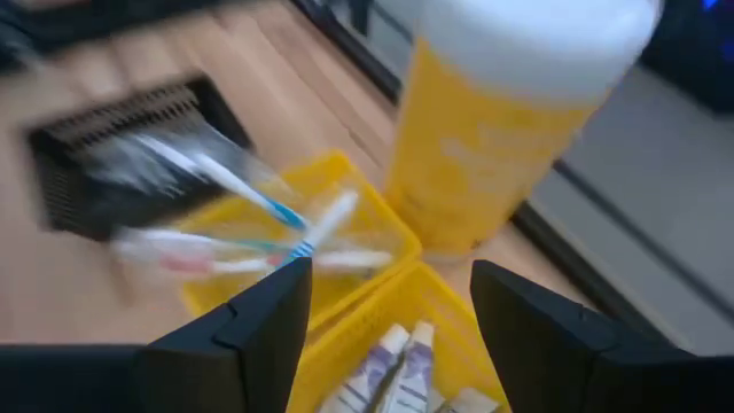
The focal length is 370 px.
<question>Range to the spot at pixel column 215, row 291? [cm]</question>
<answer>25 cm</answer>
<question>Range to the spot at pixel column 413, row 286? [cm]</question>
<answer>27 cm</answer>
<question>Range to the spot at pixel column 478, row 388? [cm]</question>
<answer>26 cm</answer>
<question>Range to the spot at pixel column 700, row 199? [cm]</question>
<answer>106 cm</answer>
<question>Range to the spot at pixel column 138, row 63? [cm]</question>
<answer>42 cm</answer>
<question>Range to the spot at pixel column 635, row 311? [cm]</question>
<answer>30 cm</answer>
